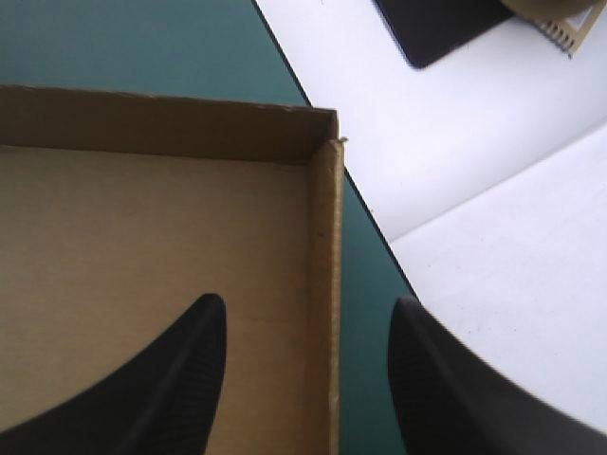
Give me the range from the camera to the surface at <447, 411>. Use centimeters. 8.0 cm
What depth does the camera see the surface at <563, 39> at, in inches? 14.2 in
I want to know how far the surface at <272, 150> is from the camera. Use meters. 0.239 m
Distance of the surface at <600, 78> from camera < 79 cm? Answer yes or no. yes
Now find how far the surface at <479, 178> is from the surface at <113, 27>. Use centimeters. 27.3 cm
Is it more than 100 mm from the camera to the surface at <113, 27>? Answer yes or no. yes
